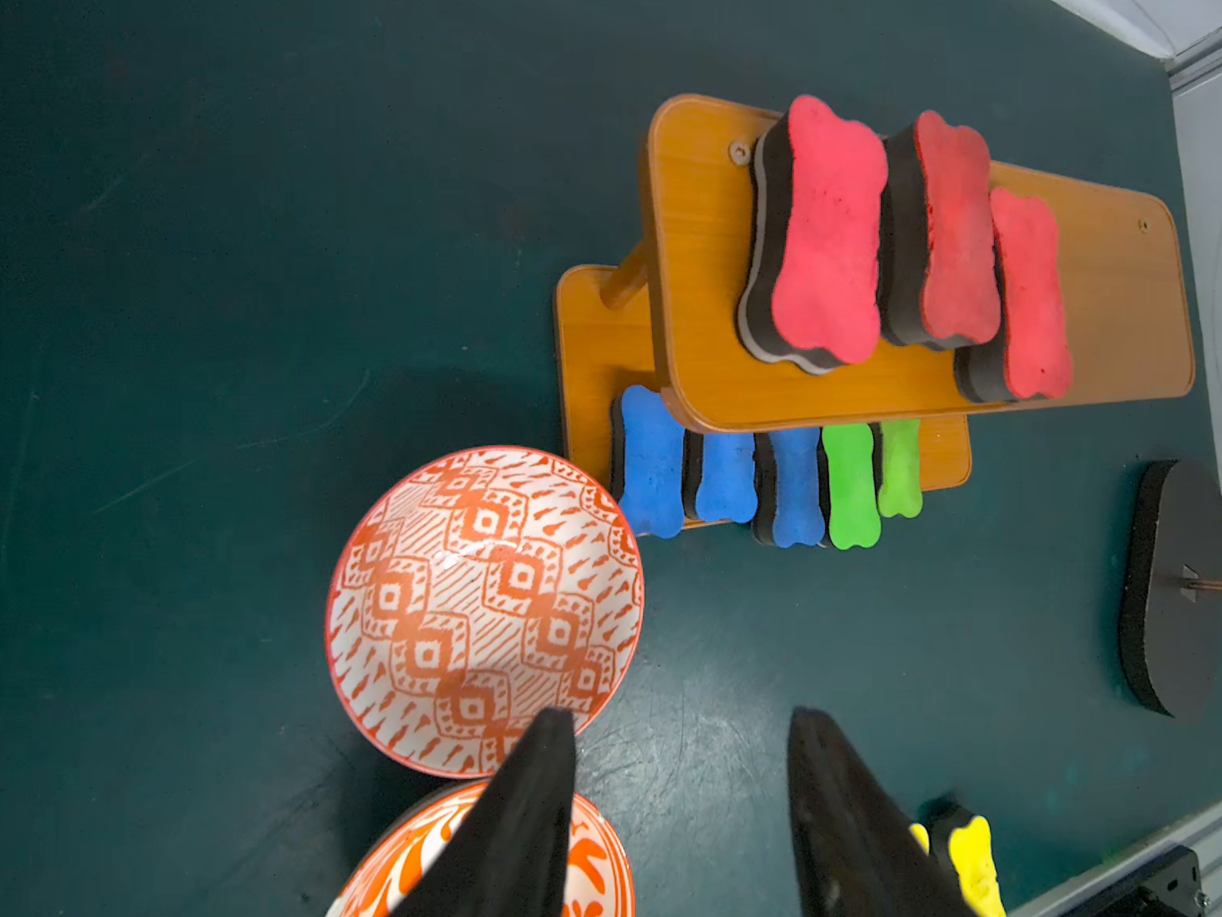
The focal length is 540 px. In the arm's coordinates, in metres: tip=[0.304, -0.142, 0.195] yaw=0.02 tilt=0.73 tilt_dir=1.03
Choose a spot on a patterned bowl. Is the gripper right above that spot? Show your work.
Patterned bowl: pixel (487, 588)
Where the gripper would land: (526, 601)
Gap right in the image ≈ -0.017 m
Gap up in the image ≈ 0.006 m
Image right, in the arm's axes = (cos(yaw), sin(yaw)) = (cos(0.02), sin(0.02)) = (1.000, 0.020)
Image up, in the arm's axes = (-sin(yaw), cos(yaw)) = (-0.020, 1.000)
Move = gap right · image right + gap up · image up = -0.017 · (1.000, 0.020) + 0.006 · (-0.020, 1.000) = (-0.017, 0.006) m
Goal = tip + move = (0.304, -0.142) + (-0.017, 0.006) = (0.287, -0.136) m
Distance to move = √((-0.017)² + 0.006²) = 0.018 m
Lined up (within 0.02 m)? 0.018 < 0.02, so yes
